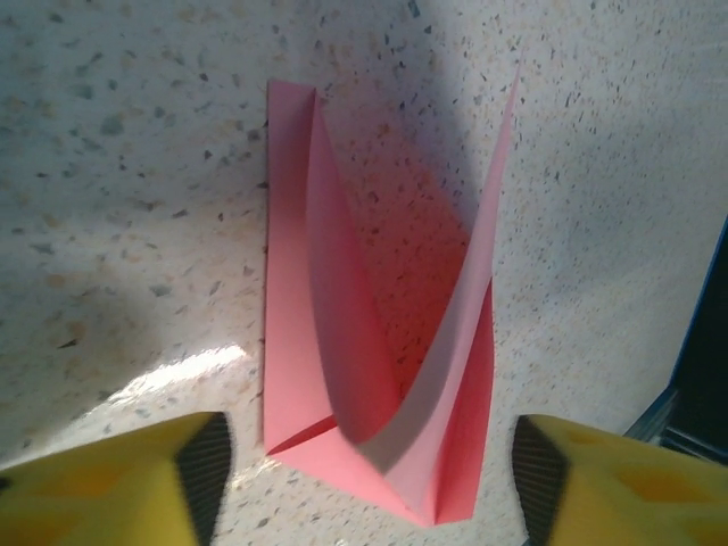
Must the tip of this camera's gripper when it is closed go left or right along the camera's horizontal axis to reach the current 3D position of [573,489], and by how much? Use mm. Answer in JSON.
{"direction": "right", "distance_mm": 31}

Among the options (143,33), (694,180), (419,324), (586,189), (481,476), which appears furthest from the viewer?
(694,180)

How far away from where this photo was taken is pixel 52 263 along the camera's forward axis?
8.3 cm

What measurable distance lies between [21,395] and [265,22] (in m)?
0.092

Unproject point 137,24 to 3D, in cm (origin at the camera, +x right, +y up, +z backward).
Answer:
(-4.2, 4.5, -8.0)

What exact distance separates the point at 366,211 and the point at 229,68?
54 millimetres

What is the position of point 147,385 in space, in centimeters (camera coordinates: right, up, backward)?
(-5.1, -2.6, -10.3)

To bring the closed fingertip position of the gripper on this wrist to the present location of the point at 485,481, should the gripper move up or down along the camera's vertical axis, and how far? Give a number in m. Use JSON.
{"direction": "down", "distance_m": 0.087}

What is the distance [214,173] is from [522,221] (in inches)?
5.44

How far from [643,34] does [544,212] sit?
0.103 meters

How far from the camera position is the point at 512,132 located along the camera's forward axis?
0.166m

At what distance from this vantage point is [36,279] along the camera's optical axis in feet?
0.270

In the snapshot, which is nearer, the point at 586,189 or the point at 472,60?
the point at 472,60

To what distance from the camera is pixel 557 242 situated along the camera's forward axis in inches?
8.68

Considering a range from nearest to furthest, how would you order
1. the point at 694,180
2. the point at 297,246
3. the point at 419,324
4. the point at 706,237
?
the point at 297,246
the point at 419,324
the point at 694,180
the point at 706,237

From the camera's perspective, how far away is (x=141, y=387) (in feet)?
0.336

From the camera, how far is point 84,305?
0.089 meters

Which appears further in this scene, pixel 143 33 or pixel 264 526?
pixel 264 526

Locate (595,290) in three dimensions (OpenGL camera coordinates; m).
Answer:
(0.145, -0.011, -0.276)

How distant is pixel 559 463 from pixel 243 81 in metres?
0.096

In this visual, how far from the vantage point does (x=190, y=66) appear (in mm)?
88

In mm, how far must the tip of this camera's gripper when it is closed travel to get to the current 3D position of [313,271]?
48

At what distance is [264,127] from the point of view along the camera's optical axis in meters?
0.102

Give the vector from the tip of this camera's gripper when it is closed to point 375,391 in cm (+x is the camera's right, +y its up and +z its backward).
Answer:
(0.3, -0.7, -6.1)

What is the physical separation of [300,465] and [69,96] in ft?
0.397

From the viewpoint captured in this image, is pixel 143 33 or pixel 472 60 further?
pixel 472 60

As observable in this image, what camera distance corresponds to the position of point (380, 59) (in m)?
0.117
